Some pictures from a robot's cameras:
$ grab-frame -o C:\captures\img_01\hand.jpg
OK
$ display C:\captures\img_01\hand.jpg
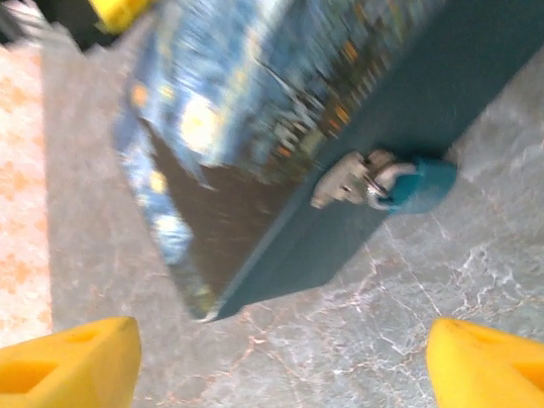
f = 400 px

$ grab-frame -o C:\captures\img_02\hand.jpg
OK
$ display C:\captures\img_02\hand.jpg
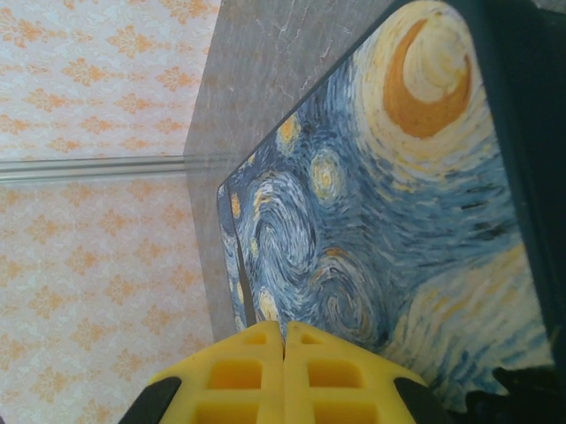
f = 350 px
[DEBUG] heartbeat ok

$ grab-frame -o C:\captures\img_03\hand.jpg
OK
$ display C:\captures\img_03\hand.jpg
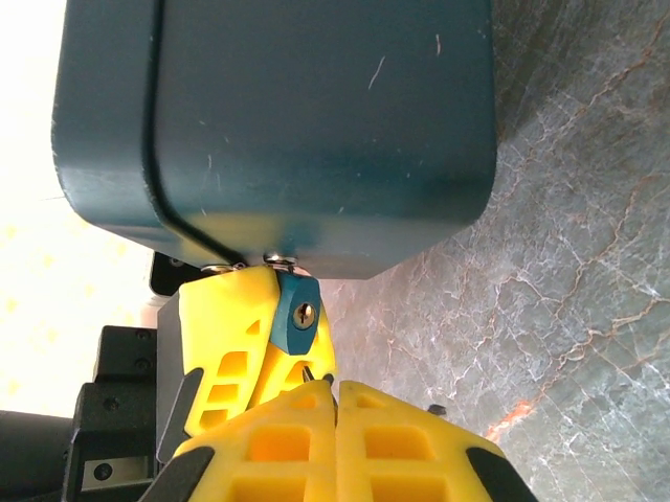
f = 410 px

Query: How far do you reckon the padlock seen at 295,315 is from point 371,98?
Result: approx. 8 cm
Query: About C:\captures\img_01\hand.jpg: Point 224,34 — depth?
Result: approx. 14 cm
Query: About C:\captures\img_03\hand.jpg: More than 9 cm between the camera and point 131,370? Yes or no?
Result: yes
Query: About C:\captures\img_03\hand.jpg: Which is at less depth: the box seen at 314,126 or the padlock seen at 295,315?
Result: the box
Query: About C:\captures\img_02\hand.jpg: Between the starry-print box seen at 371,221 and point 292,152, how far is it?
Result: approx. 5 cm
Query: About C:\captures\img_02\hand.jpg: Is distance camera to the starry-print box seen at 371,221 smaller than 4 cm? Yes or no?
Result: no
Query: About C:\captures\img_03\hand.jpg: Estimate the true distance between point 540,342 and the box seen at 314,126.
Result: approx. 13 cm
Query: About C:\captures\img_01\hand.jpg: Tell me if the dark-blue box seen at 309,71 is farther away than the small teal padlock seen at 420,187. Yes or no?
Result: no
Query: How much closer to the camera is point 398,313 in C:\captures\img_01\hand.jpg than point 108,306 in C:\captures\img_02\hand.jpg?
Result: 50 cm
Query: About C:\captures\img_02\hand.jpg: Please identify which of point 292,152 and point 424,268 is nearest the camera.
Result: point 424,268
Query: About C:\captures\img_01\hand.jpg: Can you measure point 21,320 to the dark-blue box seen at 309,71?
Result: approx. 66 cm
